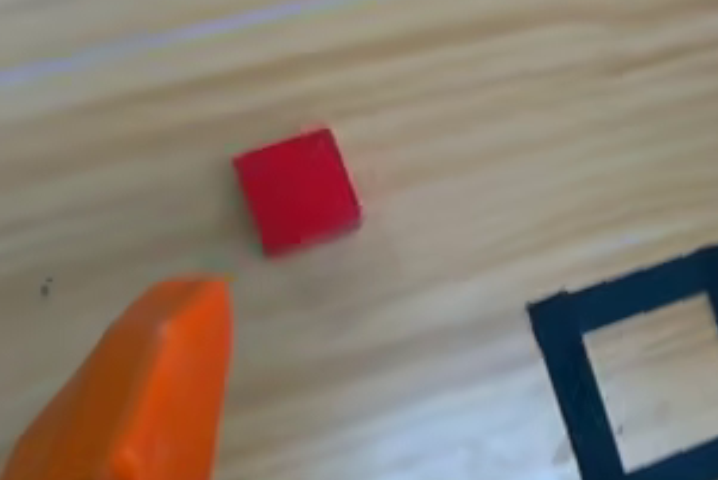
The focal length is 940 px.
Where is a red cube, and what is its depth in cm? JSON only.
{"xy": [296, 185], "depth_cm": 36.2}
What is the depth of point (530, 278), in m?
0.415
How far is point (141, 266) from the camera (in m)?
0.388
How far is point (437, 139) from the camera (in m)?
0.415
